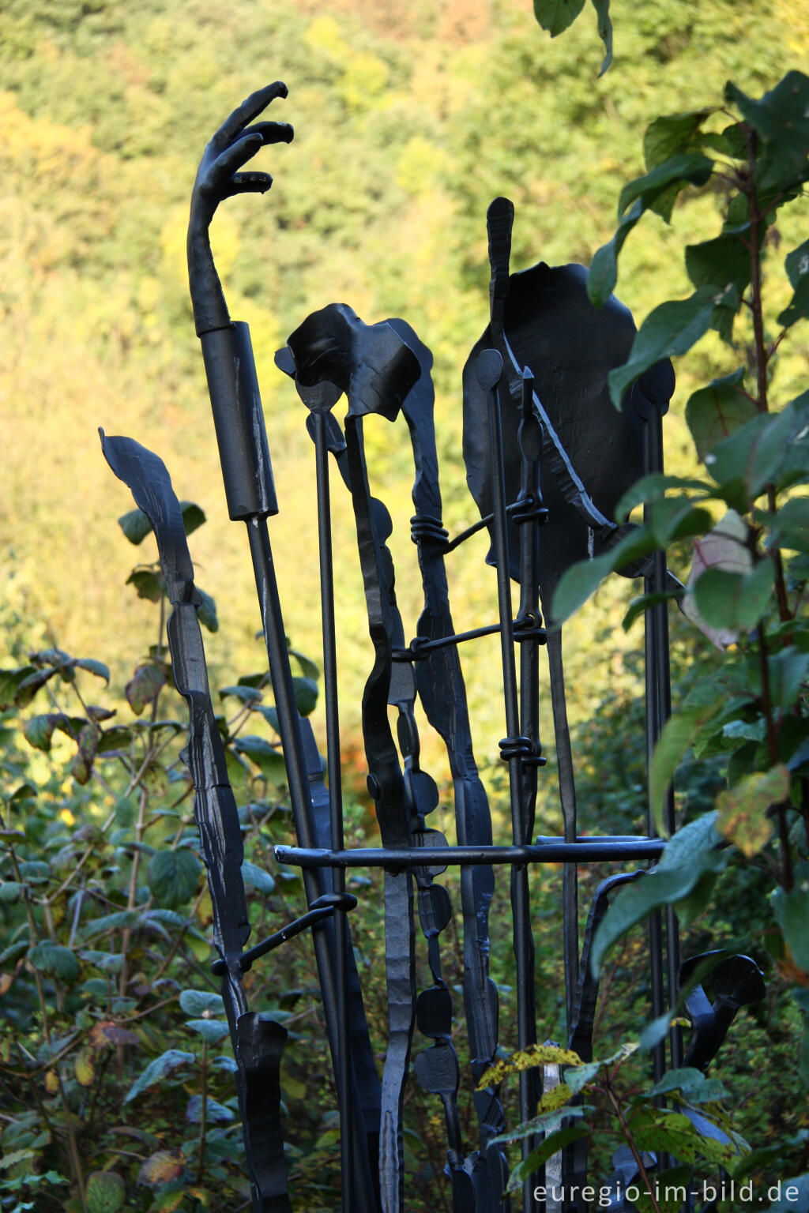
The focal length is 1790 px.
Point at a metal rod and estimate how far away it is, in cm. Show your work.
Location: (652, 740)
Endpoints: (652, 415), (657, 1079)
Span in the image = √((657 - 652)² + (1079 - 415)²) = 664 px
Actual span ≈ 60.2 cm
Depth = focal length × actual span / span in the image = 1790 × 60.2 / 664 = 162.3 cm
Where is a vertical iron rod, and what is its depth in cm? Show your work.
Location: (659, 719)
Endpoints: (654, 409), (678, 1064)
Span in the image = √((678 - 654)² + (1064 - 409)²) = 655 px
Actual span ≈ 59.3 cm
Depth = focal length × actual span / span in the image = 1790 × 59.3 / 655 = 162.1 cm
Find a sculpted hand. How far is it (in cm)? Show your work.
Location: (223, 187)
Endpoints: (197, 330), (267, 85)
Span in the image = √((267 - 197)² + (330 - 85)²) = 255 px
Actual span ≈ 22.0 cm
Depth = focal length × actual span / span in the image = 1790 × 22.0 / 255 = 154.4 cm
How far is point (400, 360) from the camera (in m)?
1.46
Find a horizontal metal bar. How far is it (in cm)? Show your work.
Location: (475, 855)
Endpoints: (278, 859), (664, 848)
Span in the image = √((664 - 278)² + (859 - 848)²) = 386 px
Actual span ≈ 31.5 cm
Depth = focal length × actual span / span in the image = 1790 × 31.5 / 386 = 146.1 cm
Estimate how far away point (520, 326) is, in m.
1.70
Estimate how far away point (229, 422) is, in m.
1.55
